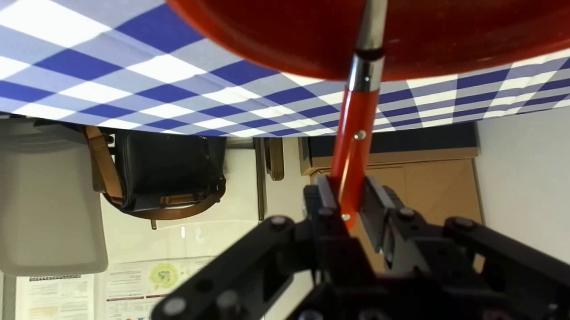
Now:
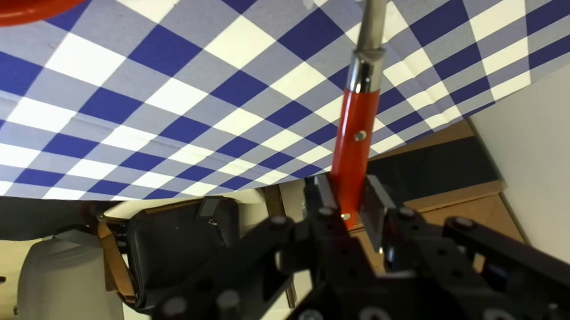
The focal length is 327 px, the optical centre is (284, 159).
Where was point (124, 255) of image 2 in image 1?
[112, 156]
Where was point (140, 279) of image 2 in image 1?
[129, 183]
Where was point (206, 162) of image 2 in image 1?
[277, 116]
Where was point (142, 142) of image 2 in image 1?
[240, 98]
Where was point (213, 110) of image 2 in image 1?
[330, 86]
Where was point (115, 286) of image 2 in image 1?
[104, 188]
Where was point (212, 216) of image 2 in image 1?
hidden
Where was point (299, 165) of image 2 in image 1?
hidden
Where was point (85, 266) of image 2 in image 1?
[54, 155]
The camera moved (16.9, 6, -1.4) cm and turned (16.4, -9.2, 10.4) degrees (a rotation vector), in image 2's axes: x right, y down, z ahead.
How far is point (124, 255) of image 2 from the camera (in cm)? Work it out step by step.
Same point in image 1: (112, 156)
Lens distortion: small
Corrected for the turn = (112, 156) rotated by (-16.4, 9.2, -10.4) degrees = (178, 275)
Disparity in x = 178 - 124 = 54 px
Pixels from centre = 178 - 284 = -106 px
Depth = (focal length · move right - pixels from centre · move ahead) / disparity = (327 · 16.9 - (-106) · (-1.4)) / 54 = (5526.3 - 148.4) / 54 = 5377.9 / 54 = 99.6 cm
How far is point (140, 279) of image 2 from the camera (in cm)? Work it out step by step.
Same point in image 1: (129, 183)
Lens distortion: small
Corrected for the turn = (129, 183) rotated by (-16.4, 9.2, -10.4) degrees = (196, 301)
Disparity in x = 196 - 140 = 56 px
Pixels from centre = 196 - 284 = -88 px
Depth = (focal length · move right - pixels from centre · move ahead) / disparity = (327 · 16.9 - (-88) · (-1.4)) / 56 = (5526.3 - 123.2) / 56 = 5403.1 / 56 = 96.5 cm
